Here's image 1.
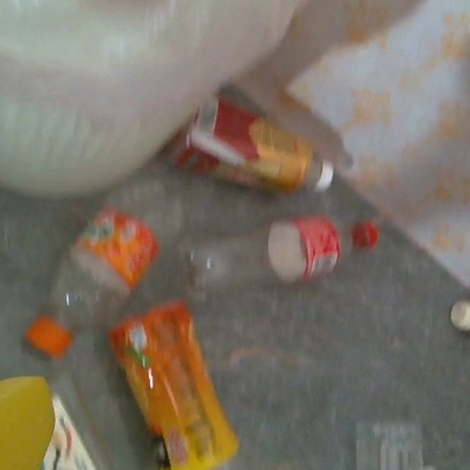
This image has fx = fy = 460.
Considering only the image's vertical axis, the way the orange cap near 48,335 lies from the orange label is down.
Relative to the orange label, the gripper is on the right.
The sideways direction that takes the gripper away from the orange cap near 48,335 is right.
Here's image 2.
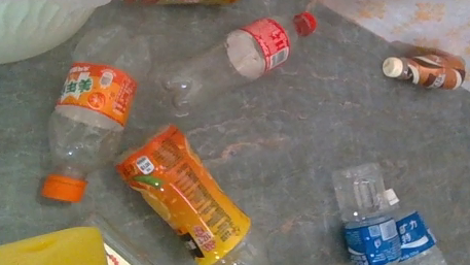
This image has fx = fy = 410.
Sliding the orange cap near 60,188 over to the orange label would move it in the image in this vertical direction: up.
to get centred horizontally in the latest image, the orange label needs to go right.
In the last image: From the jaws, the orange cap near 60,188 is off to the left as seen in the photo.
